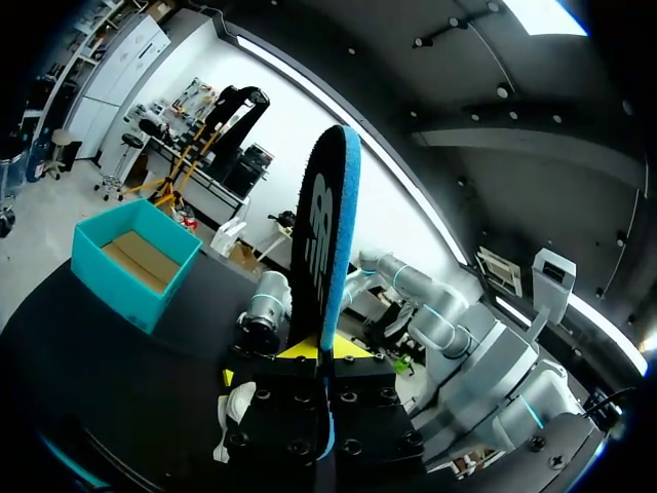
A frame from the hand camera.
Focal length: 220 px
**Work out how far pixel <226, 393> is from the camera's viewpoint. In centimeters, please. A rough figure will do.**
41 cm

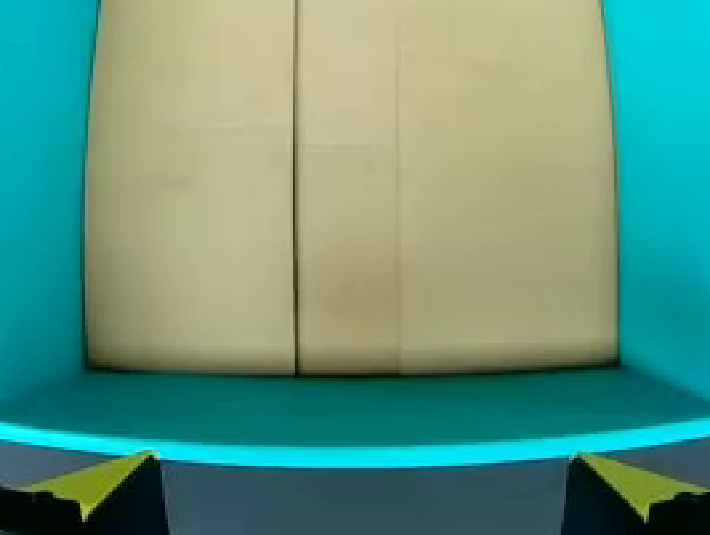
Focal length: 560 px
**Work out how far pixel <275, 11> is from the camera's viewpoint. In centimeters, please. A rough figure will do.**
34 cm

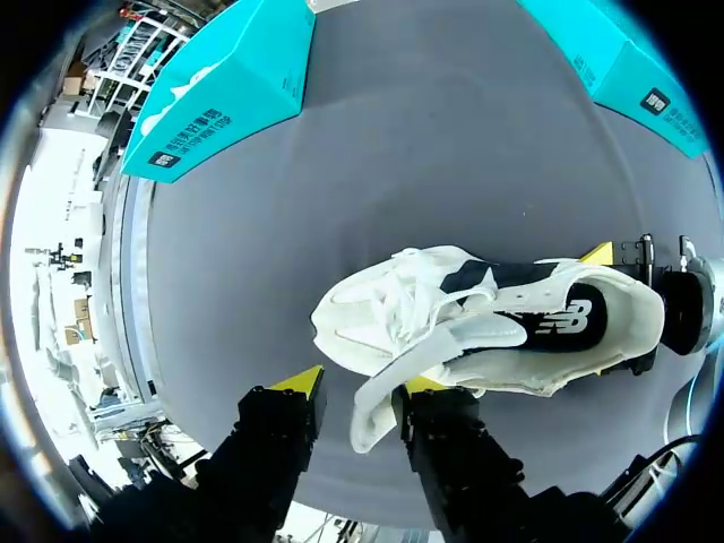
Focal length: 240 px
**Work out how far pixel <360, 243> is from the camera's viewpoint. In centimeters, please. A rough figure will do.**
23 cm

